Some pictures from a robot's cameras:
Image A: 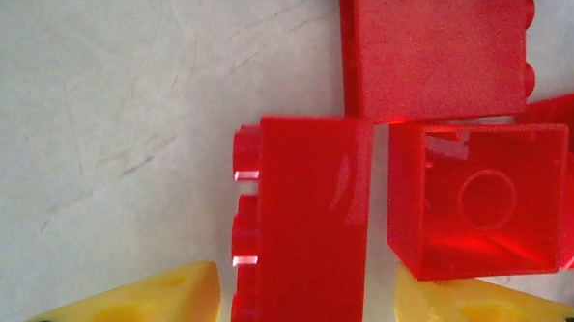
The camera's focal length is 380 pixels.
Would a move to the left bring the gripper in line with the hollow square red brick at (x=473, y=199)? Nope.
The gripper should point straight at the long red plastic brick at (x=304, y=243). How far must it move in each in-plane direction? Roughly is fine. 0 cm to the left and 3 cm up.
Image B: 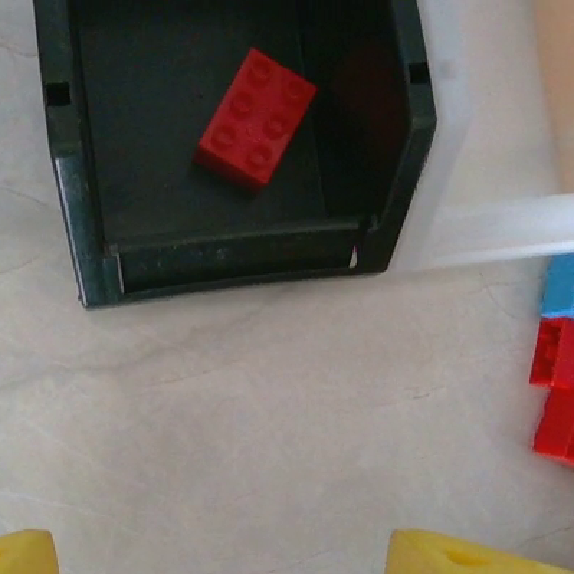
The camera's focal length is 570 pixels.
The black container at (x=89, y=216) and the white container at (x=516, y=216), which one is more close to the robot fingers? The black container.
